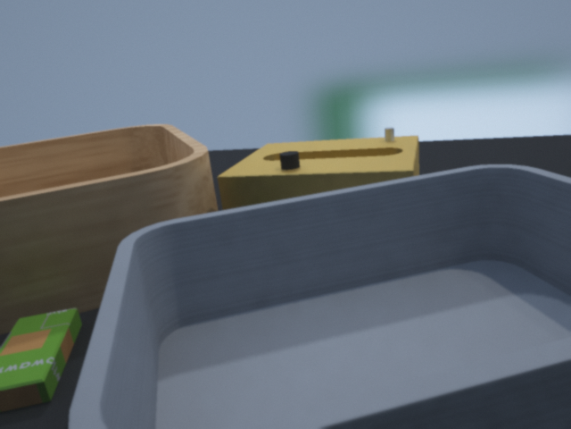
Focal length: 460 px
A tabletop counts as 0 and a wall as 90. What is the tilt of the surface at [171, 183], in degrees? 90°
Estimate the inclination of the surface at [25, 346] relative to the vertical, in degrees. 90°
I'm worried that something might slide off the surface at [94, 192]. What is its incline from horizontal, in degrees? 90°
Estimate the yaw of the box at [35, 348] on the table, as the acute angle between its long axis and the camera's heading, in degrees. 9°
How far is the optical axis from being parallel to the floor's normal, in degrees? 71°
